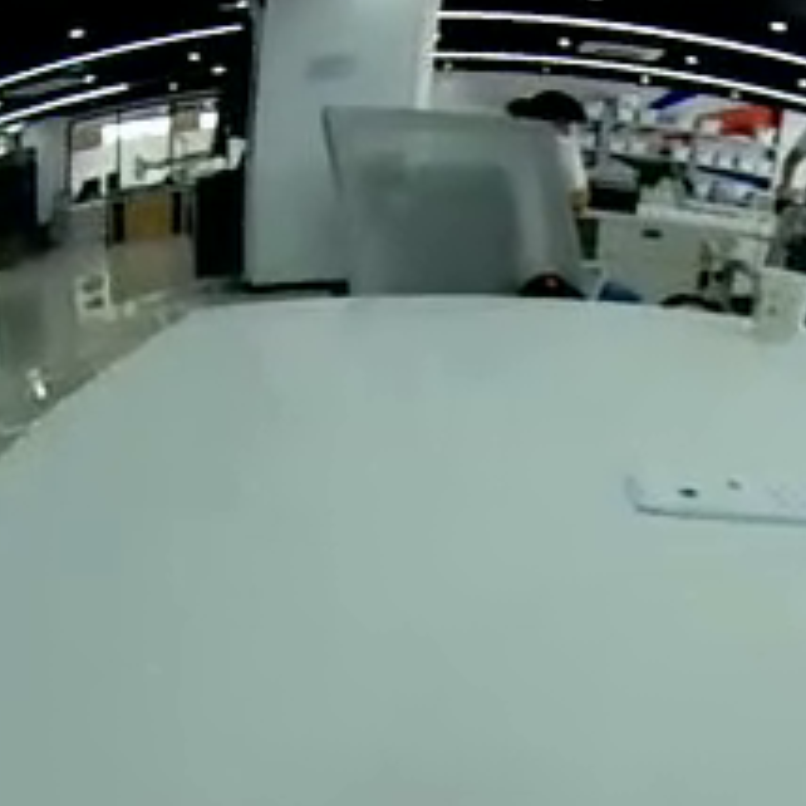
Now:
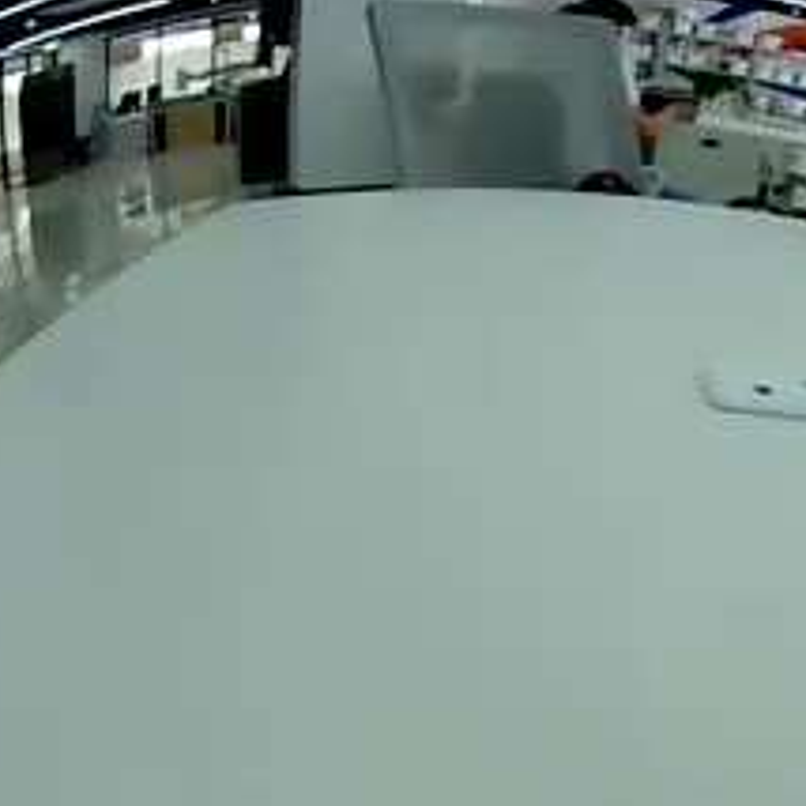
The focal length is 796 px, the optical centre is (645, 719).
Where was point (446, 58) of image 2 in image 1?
[397, 164]
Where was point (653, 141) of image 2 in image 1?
[596, 233]
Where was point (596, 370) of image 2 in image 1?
[537, 479]
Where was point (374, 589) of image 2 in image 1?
[345, 683]
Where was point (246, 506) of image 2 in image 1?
[227, 609]
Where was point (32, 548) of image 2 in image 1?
[32, 641]
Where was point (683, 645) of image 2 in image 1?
[614, 726]
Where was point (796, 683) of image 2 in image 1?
[713, 754]
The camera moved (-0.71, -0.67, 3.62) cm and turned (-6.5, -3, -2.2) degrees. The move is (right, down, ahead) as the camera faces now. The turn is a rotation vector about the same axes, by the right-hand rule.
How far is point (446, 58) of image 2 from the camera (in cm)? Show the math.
Match in image 1: (397, 164)
Lens distortion: too large to triangulate
Depth: about 70.3 cm
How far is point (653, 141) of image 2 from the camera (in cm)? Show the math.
Match in image 1: (596, 233)
Lens distortion: too large to triangulate
Depth: about 220.1 cm
